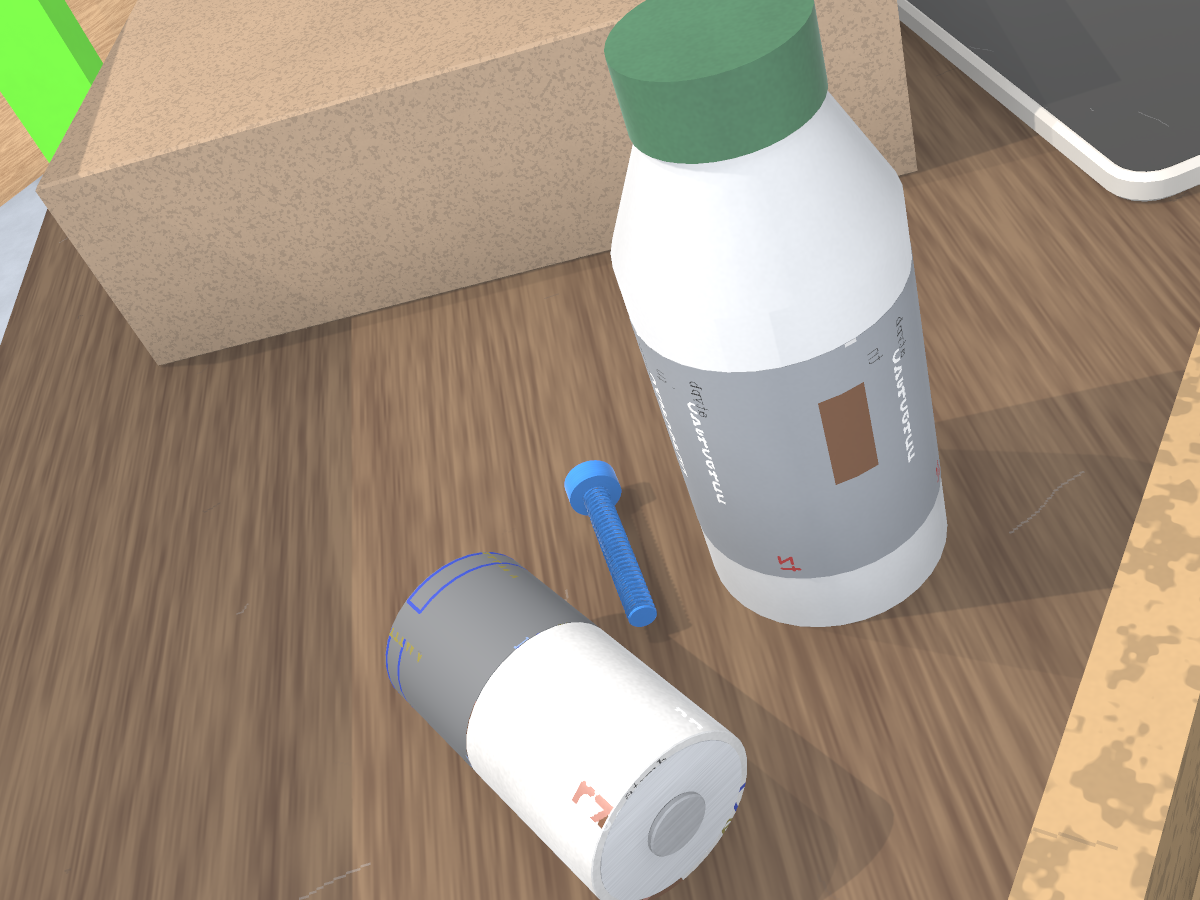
**From where the camera is, is the spot at pixel (556, 159) the more distant one compared to the battery located at (566, 726)?**
Yes.

**For this image, determine the depth of the bottle located at (776, 310). In centimeters, please. Answer in a sentence.**
I'd say 18 cm.

**The spot at pixel (744, 550) closer than the bolt located at (599, 503)?**
Yes.

**For the log: distance between the bottle located at (776, 310) and the battery located at (566, 726) in centimeters? Tell me briefly.**
Straight line: 7 cm.

